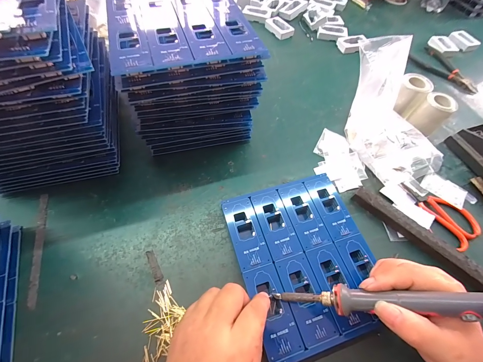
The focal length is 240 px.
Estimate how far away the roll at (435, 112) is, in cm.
40.7
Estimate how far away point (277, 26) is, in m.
0.568
